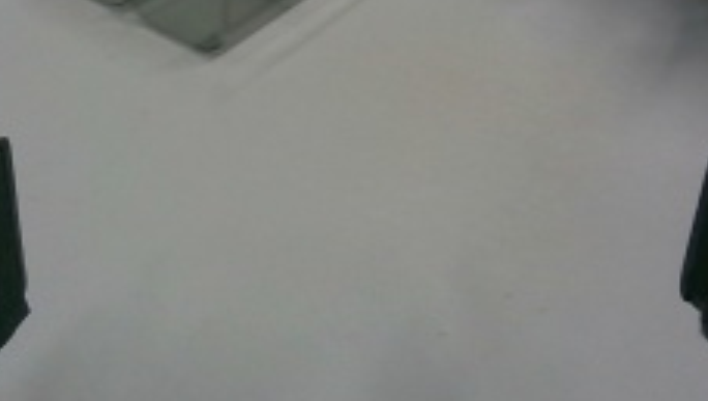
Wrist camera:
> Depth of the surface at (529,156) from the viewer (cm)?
Around 29.3cm.
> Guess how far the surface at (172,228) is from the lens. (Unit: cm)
Roughly 23.8cm.
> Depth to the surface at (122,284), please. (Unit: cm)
Estimated at 22.0cm.
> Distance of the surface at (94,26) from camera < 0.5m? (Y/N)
Y
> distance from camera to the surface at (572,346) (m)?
That's 0.230m.
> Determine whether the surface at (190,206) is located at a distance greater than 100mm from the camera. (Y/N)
Y
